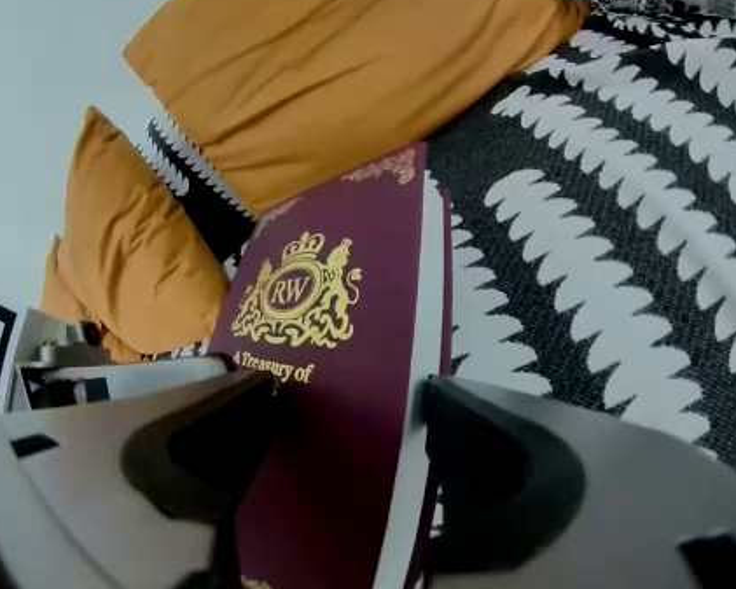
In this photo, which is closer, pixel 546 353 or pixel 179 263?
pixel 546 353

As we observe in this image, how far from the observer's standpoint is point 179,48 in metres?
0.170

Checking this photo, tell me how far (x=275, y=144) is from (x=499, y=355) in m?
0.272

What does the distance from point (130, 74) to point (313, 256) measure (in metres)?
0.578

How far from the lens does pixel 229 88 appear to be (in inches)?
7.88

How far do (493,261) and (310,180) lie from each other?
20.8cm

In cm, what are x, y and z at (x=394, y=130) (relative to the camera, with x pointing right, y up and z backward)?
(2.7, 15.6, -22.0)

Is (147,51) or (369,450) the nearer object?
(369,450)

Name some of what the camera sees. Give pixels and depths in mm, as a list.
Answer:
- cover (319,313): 104 mm

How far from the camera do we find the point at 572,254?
0.379 ft

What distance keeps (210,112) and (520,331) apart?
34.5 centimetres

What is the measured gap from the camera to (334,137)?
22.7cm

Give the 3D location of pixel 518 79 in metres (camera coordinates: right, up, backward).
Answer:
(0.147, 0.194, -0.179)

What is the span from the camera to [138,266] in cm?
28.4

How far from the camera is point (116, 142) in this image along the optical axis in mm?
228

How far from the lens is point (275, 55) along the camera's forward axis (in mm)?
182

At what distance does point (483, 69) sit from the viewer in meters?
0.181

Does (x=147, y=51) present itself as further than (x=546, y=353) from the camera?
Yes
